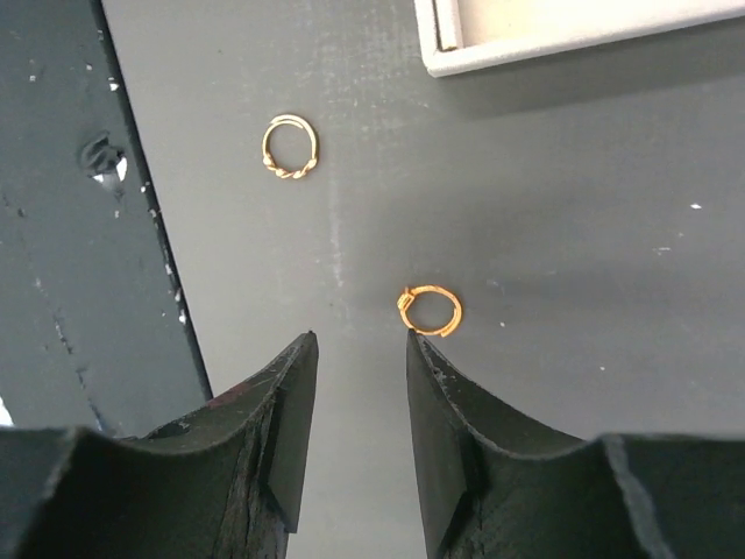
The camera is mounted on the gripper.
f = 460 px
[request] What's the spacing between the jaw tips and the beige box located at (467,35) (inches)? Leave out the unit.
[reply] 3.9
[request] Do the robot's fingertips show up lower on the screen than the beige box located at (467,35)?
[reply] yes
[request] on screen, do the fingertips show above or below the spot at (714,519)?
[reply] above
